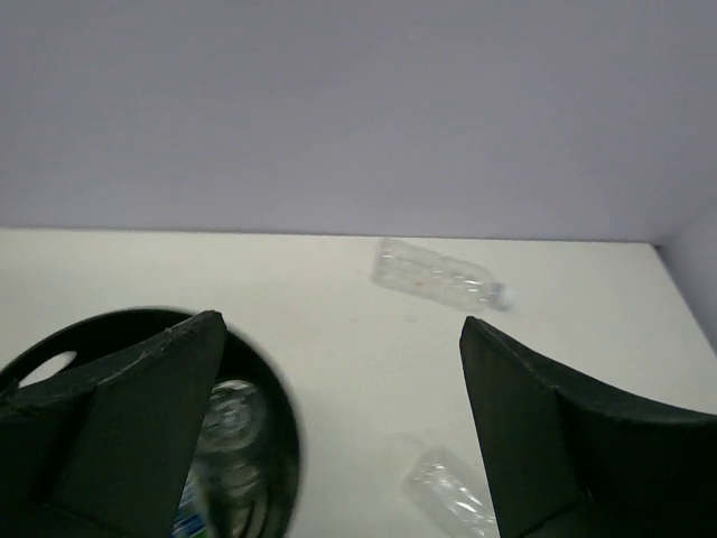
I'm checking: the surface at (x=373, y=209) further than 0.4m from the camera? Yes
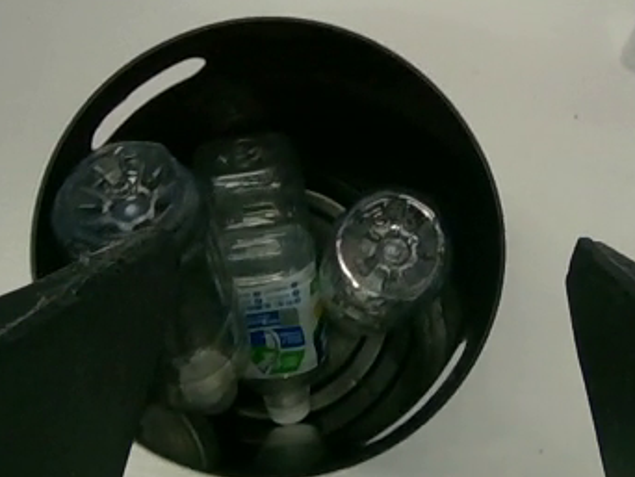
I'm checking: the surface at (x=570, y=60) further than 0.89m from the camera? No
